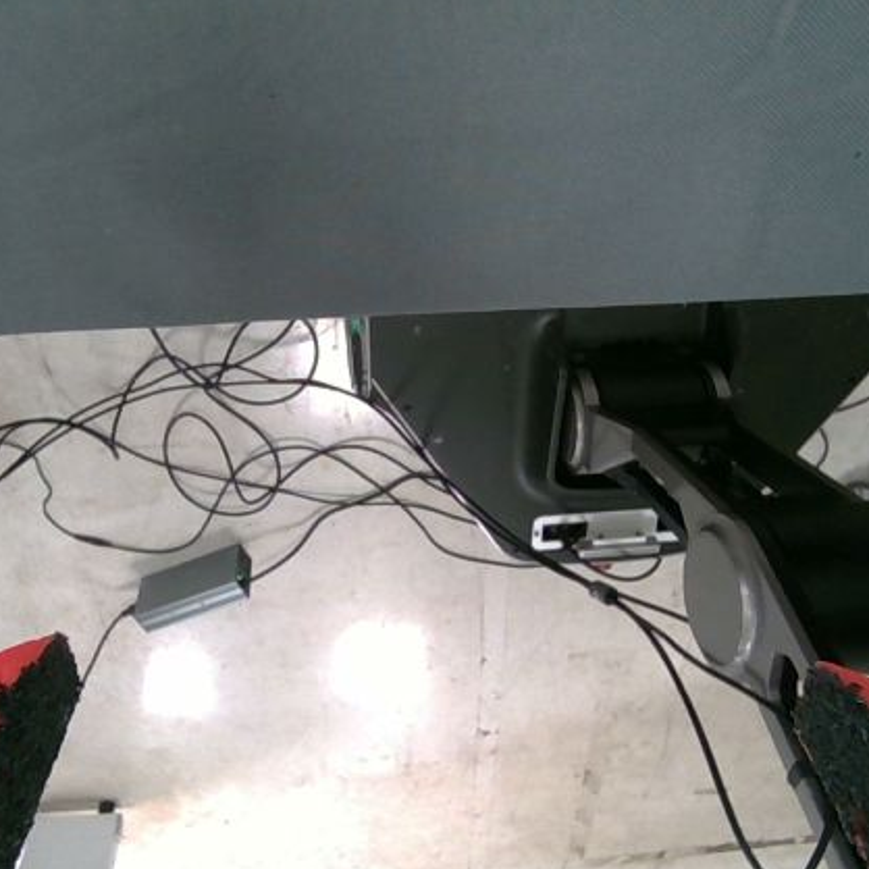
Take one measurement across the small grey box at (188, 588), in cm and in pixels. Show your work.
True span ≈ 21.9 cm
Opposite edges: (135, 608), (251, 566)
Span in pixels = √((251 − 135)² + (608 − 566)²) = 123 px
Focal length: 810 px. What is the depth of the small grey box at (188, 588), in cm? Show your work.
Depth = focal length × true span / span in pixels = 810 × 21.9 / 123 = 144.2 cm
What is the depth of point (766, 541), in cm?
53.0
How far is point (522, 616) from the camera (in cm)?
161.2
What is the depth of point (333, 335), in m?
1.202
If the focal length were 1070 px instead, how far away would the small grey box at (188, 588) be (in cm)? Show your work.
Depth = focal length × true span / span in pixels = 1070 × 21.9 / 123 = 190.5 cm
